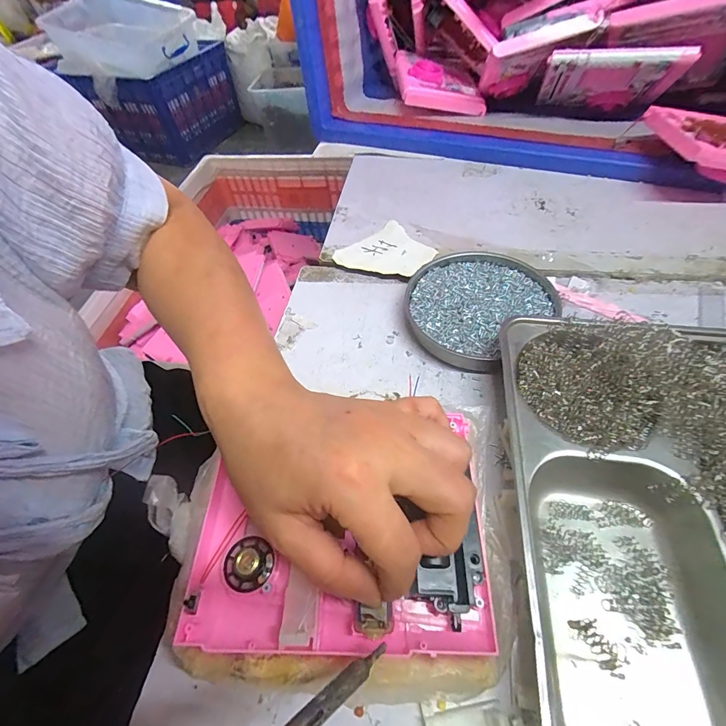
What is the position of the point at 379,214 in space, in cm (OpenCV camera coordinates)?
(2.1, -18.8, 47.1)

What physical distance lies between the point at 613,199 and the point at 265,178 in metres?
1.06

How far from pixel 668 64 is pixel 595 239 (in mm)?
257

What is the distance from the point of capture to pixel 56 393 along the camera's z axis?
0.718 feet

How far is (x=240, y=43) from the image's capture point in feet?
7.12

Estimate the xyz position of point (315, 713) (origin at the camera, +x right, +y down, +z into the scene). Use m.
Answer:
(-0.018, 0.134, 0.142)

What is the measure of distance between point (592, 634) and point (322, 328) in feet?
0.98

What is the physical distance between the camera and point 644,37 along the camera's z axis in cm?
47.2

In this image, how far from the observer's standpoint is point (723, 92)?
0.53m

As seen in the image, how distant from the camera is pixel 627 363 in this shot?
261 millimetres

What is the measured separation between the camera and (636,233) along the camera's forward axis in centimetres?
40.6

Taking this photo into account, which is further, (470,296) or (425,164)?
(425,164)

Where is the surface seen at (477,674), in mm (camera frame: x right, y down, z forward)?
(56, 151, 181)

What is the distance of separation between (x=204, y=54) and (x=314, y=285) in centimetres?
252.1

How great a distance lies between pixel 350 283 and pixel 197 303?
19.5 cm

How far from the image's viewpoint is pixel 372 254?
1.393ft

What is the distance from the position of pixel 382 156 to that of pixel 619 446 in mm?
513

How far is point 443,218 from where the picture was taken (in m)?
0.45

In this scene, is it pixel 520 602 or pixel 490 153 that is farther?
pixel 490 153

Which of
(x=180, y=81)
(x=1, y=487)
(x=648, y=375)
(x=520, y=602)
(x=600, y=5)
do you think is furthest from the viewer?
(x=180, y=81)

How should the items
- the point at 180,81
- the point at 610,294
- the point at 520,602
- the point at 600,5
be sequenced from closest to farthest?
the point at 520,602
the point at 610,294
the point at 600,5
the point at 180,81

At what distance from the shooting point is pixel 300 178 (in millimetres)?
1184
